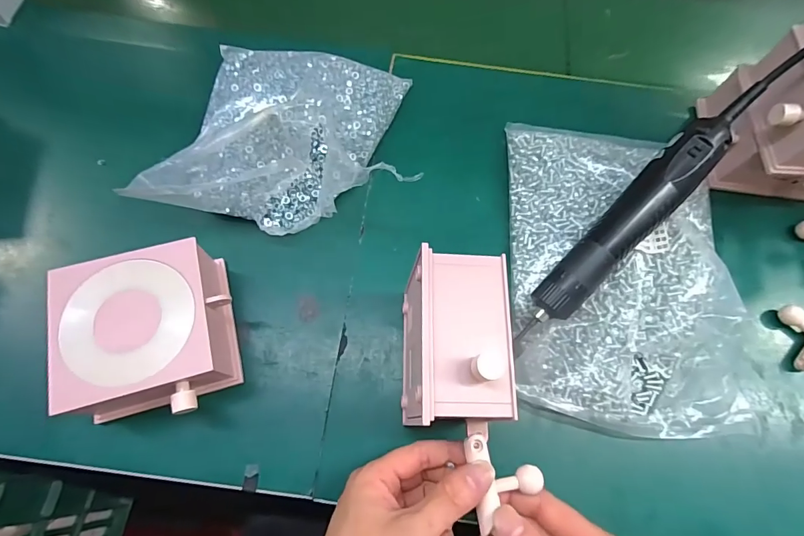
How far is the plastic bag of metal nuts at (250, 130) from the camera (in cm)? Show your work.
Edge pixels: (116, 192), (410, 81)
Real size ≈ 28.3 cm
Size in pixels = sqrt((410 - 116)^2 + (192 - 81)^2) = 314 px
Focal length ≈ 420 px
Depth = focal length * real size / size in pixels = 420 * 28.3 / 314 = 37.9 cm
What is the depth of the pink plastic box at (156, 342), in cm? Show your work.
Edge pixels: (47, 330), (236, 330)
Real size ≈ 14.1 cm
Size in pixels = 236 - 47 = 189 px
Depth = focal length * real size / size in pixels = 420 * 14.1 / 189 = 31.3 cm
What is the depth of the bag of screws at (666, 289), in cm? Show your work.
Edge pixels: (629, 139), (629, 438)
Real size ≈ 25.5 cm
Size in pixels = 438 - 139 = 299 px
Depth = focal length * real size / size in pixels = 420 * 25.5 / 299 = 35.8 cm
